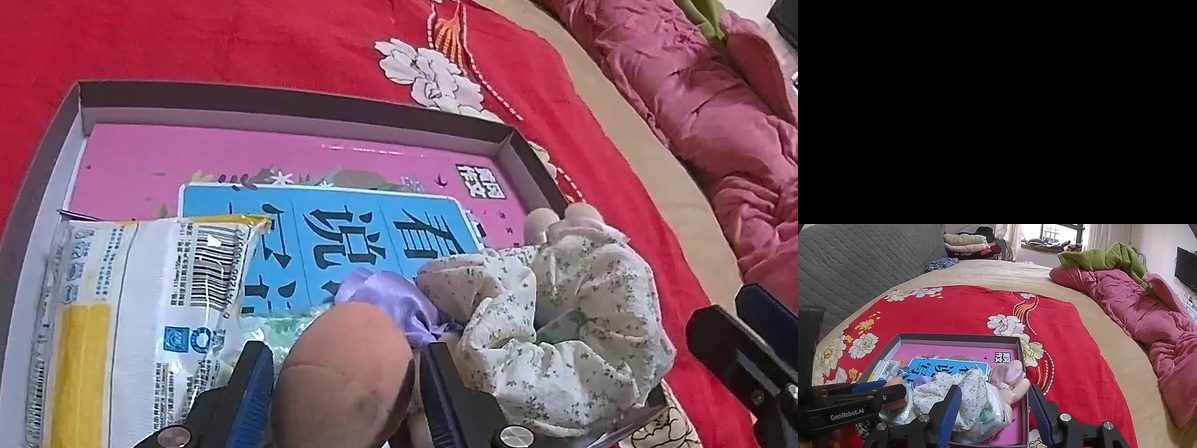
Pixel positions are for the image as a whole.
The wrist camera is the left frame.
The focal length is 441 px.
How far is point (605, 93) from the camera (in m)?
0.600
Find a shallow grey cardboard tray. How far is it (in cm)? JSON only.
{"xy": [86, 108], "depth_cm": 21.3}
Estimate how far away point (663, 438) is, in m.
0.196
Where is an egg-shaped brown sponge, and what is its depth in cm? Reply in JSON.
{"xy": [340, 393], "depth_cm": 10.3}
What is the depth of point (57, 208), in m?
0.178
